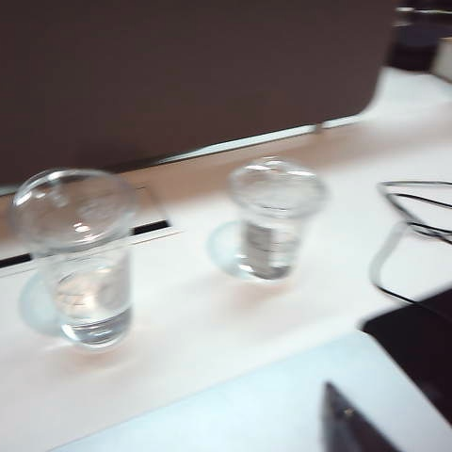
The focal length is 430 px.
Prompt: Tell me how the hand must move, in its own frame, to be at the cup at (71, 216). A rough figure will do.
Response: left by 0.08 metres, down by 0.07 metres, forward by 0.22 metres

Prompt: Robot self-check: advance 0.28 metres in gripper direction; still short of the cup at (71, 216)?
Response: nope

